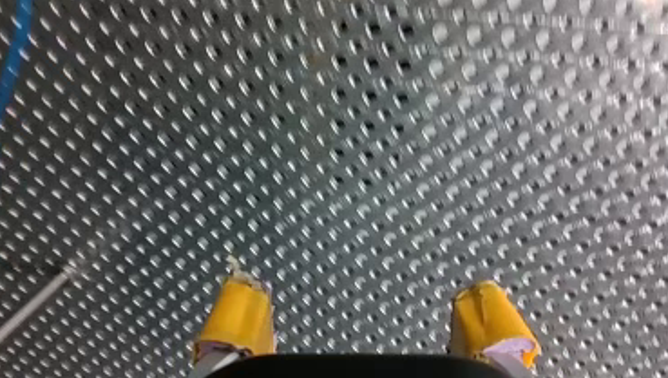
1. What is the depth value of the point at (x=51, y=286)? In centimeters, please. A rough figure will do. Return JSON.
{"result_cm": 43}
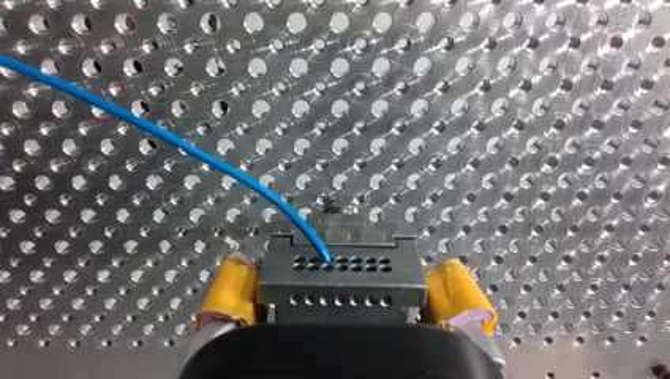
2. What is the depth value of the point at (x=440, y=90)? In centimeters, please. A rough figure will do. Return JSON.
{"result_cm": 24}
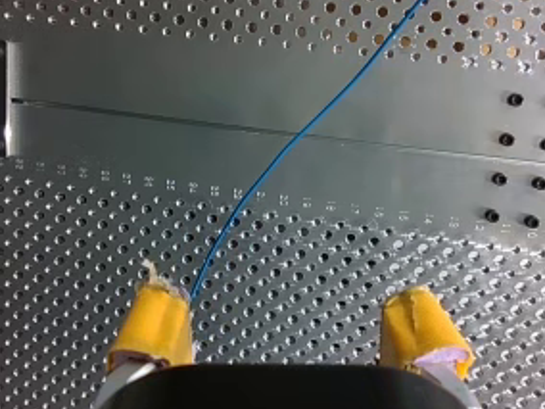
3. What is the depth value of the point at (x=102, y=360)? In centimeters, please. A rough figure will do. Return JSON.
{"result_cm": 54}
